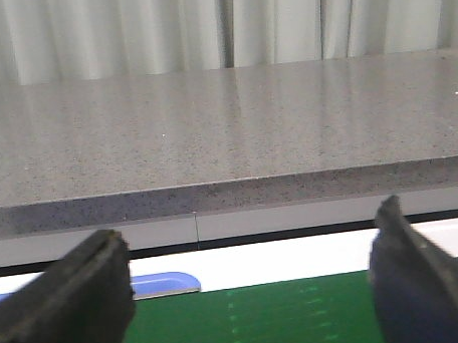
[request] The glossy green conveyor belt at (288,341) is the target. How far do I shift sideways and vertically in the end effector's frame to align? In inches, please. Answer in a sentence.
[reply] The sideways and vertical offset from the gripper's axis to the glossy green conveyor belt at (288,341) is 1.3 inches right and 8.2 inches down.
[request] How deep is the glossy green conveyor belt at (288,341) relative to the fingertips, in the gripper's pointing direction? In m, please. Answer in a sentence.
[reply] In the gripper's forward direction, the gap from the tips to the glossy green conveyor belt at (288,341) measures 0.214 meters.
